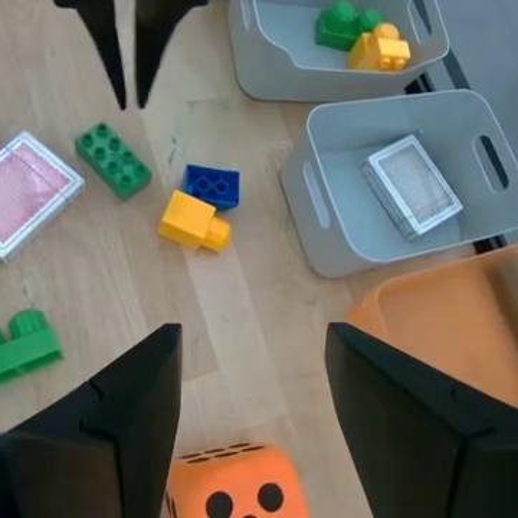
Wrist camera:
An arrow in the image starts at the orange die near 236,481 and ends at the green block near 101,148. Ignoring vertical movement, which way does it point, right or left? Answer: left
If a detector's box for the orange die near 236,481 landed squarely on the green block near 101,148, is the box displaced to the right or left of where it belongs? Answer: left
